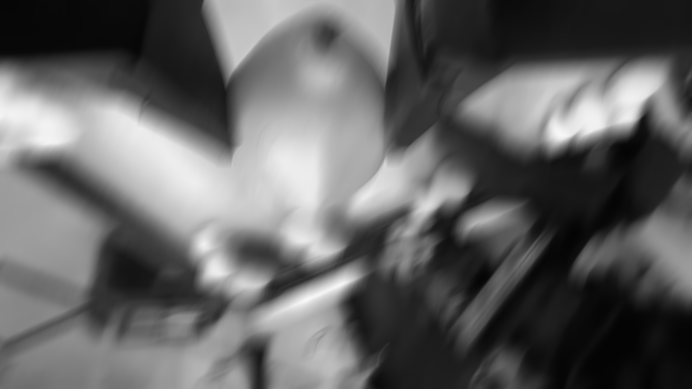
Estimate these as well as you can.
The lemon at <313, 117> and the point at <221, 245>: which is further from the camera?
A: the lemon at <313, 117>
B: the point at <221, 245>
B: the point at <221, 245>
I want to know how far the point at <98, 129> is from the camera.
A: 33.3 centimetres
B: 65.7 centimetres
A: 33.3 centimetres
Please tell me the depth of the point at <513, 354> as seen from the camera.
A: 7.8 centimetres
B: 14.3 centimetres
B: 14.3 centimetres
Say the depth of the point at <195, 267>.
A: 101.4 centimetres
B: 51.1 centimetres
B: 51.1 centimetres
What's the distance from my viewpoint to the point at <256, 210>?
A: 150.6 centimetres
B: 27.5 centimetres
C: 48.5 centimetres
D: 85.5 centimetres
C: 48.5 centimetres
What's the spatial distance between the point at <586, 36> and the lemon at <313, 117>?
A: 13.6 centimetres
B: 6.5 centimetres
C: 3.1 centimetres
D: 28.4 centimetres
B: 6.5 centimetres
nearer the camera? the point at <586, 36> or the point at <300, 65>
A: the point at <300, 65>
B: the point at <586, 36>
B: the point at <586, 36>
